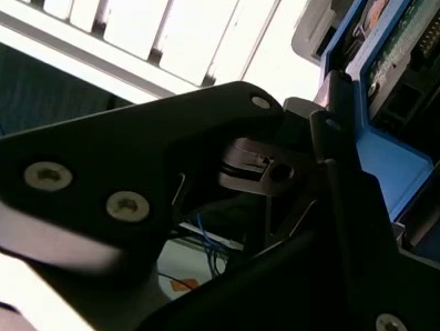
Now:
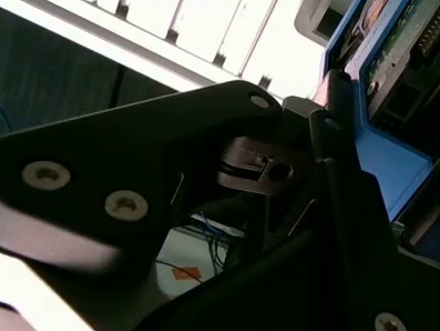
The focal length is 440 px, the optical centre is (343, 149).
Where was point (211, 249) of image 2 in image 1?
[210, 260]
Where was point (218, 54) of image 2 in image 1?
[207, 76]
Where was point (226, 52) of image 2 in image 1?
[216, 73]
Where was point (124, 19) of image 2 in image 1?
[101, 38]
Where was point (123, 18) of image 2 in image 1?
[100, 37]
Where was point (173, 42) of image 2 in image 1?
[156, 64]
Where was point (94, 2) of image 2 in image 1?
[67, 20]
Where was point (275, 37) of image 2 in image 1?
[271, 55]
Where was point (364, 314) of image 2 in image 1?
on the gripper
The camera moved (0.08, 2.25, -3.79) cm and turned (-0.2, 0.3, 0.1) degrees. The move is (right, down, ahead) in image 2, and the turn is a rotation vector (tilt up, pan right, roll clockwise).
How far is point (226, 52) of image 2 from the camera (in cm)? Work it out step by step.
Match in image 1: (216, 73)
Lens distortion: small
With the camera's turn undone = (216, 73) rotated by (0.2, -0.3, -0.1) degrees = (213, 72)
Parallax in y = 72 - 52 = 20 px
Pixels from centre = 72 - 149 = -77 px
Depth = (focal length * move down - pixels from centre * move ahead) / parallax = (440 * 2.25 - (-77) * (-3.79)) / 20 = (990 - 291.83) / 20 = 698.17 / 20 = 34.9 cm
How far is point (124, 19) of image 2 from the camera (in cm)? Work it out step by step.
Match in image 1: (101, 38)
Lens distortion: small
With the camera's turn undone = (101, 38) rotated by (0.2, -0.3, -0.1) degrees = (98, 36)
Parallax in x = 98 - 124 = -26 px
Pixels from centre = 98 - 343 = -245 px
Depth = (focal length * move right - pixels from centre * move ahead) / parallax = (440 * 0.08 - (-245) * (-3.79)) / (-26) = (35.2 - 928.55) / (-26) = -893.35 / (-26) = 34.4 cm
